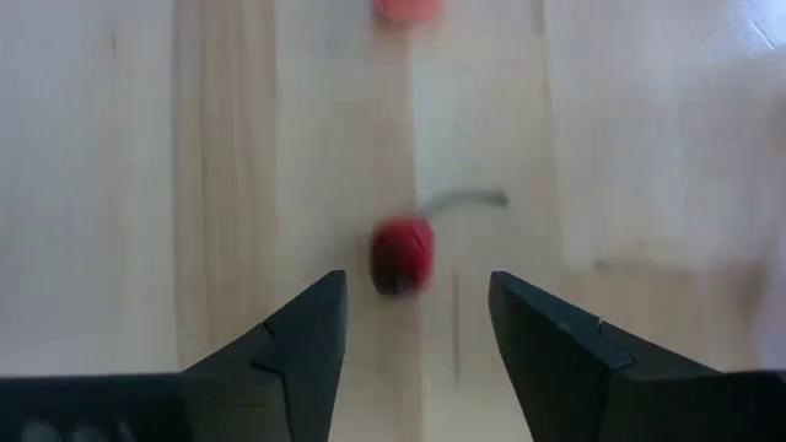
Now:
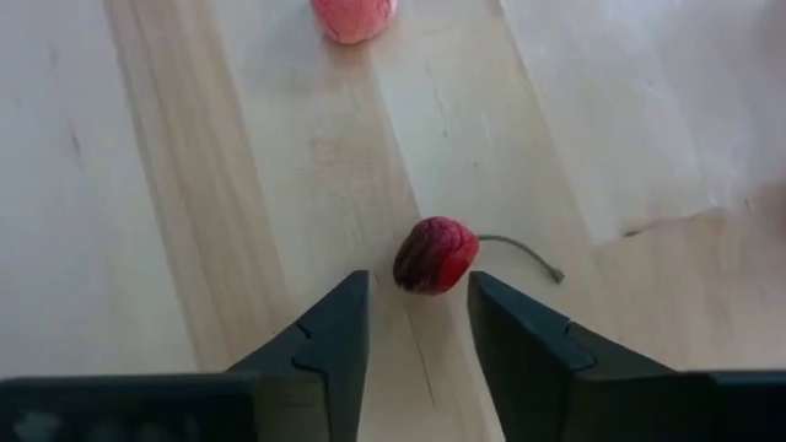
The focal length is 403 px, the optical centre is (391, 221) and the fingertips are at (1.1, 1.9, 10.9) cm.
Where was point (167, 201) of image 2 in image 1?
[186, 130]
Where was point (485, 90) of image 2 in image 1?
[508, 99]
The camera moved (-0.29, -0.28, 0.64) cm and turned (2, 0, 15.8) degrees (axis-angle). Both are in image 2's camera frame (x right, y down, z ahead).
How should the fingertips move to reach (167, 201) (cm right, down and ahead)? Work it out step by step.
Same point in image 1: (186, 130)
Lens distortion: small
With the camera's turn undone = (186, 130) rotated by (-2, 0, -15.8) degrees = (172, 203)
Parallax in x = 172 − 167 = 5 px, too small to triangulate
Depth by eye ≈ 12.0 cm
Right of the camera = (x − centre x) × depth / focal length = (167 − 391) × 12.0 / 403 = -6.7 cm
Down from the camera = (y − centre y) × depth / focal length = (201 − 221) × 12.0 / 403 = -0.6 cm
Offset = (right, down, depth) − fingertips = (-6.7, -0.6, 12.0) − (1.1, 1.9, 10.9) = (-7.8, -2.5, 1.1) cm
Between the fingers? no
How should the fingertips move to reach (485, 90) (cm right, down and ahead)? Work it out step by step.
Same point in image 1: (508, 99)
Lens distortion: small
With the camera's turn undone = (508, 99) rotated by (-2, 0, -15.8) degrees = (471, 87)
Parallax in x = 471 − 485 = -14 px
Pixels from centre = 471 − 391 = 80 px
Depth = (focal length × move right − pixels from centre × move ahead) / parallax = (403 × (-0.29) − 80 × 0.64) / (-14) = (-116.87 − 51.2) / (-14) = -168.07 / (-14) = 12.0 cm
Right of the camera = (x − centre x) × depth / focal length = (485 − 391) × 12.0 / 403 = 2.8 cm
Down from the camera = (y − centre y) × depth / focal length = (90 − 221) × 12.0 / 403 = -3.9 cm
Offset = (right, down, depth) − fingertips = (2.8, -3.9, 12.0) − (1.1, 1.9, 10.9) = (1.7, -5.8, 1.1) cm
Between the fingers? no
